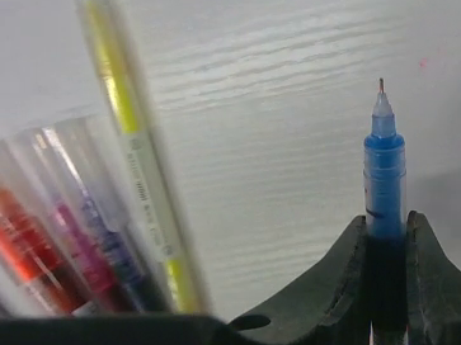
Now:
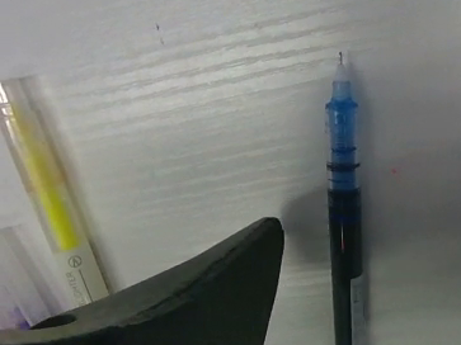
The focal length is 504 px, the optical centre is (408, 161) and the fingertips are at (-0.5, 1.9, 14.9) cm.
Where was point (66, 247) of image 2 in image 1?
[128, 130]
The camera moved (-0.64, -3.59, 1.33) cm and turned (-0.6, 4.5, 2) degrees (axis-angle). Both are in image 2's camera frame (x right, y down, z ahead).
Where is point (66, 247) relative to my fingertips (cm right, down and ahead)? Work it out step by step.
In image 1: (128, 130)
Lens distortion: small
Without the rotation = (128, 130) rotated by (0.6, -4.5, -2) degrees = (72, 134)
Disparity in y = 134 - 247 = -113 px
Pixels from centre = 134 - 161 = -27 px
Depth = (focal length * move down - pixels from centre * move ahead) / disparity = (504 * (-3.59) - (-27) * 1.33) / (-113) = (-1809.36 - (-35.91)) / (-113) = -1773.45 / (-113) = 15.7 cm
Right of the camera = (x - centre x) * depth / focal length = (66 - 408) * 15.7 / 504 = -10.7 cm
Down from the camera = (y - centre y) * depth / focal length = (247 - 161) * 15.7 / 504 = 2.7 cm
Offset = (right, down, depth) - fingertips = (-10.7, 2.7, 15.7) - (-0.5, 1.9, 14.9) = (-10.2, 0.8, 0.8) cm
Between the fingers? no
